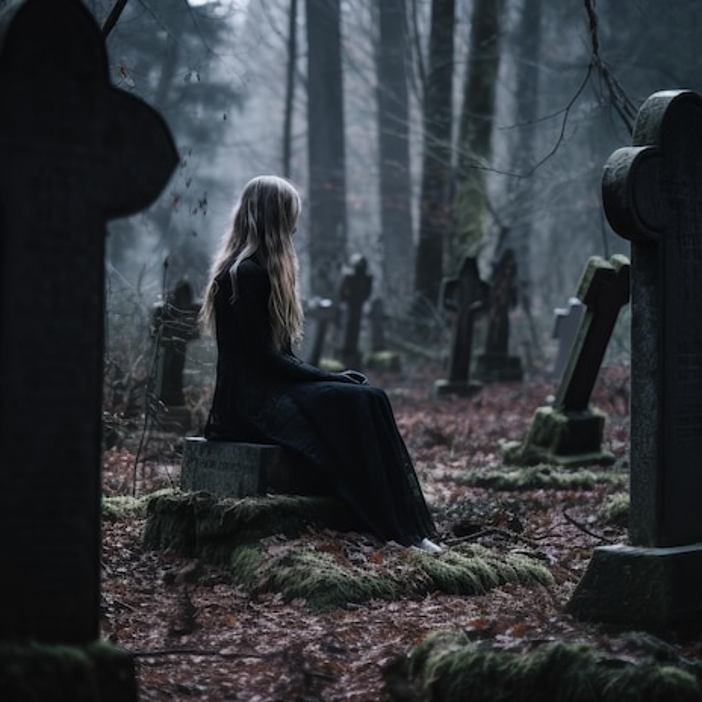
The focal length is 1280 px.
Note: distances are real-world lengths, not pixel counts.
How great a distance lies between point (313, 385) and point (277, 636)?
2051mm

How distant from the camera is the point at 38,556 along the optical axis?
3805mm

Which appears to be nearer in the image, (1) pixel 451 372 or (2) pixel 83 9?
(2) pixel 83 9

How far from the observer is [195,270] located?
84.2ft

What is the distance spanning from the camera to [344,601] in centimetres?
651

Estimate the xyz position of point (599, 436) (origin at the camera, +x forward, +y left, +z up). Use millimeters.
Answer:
(12575, -2427, -834)

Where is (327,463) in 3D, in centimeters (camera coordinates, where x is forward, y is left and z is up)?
(763, 14, -67)

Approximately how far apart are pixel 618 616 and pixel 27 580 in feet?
9.58

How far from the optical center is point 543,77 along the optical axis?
105ft

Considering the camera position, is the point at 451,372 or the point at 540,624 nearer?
the point at 540,624

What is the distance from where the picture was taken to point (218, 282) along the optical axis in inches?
308

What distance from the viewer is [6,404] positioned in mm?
3731

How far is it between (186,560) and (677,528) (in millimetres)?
2951

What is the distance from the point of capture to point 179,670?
5493 millimetres

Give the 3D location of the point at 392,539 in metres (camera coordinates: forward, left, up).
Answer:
(7.55, -0.24, -1.11)

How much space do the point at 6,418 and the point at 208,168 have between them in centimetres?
4275

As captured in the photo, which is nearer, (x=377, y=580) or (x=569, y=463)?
(x=377, y=580)

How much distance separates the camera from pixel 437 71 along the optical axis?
942 inches

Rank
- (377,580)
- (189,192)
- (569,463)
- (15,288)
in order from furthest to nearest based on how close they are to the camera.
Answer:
(189,192)
(569,463)
(377,580)
(15,288)

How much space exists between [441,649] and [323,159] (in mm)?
24820

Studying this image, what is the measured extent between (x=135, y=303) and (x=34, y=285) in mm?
9934

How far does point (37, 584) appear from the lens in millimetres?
3809

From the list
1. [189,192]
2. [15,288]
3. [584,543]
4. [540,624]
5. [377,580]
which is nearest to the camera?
[15,288]
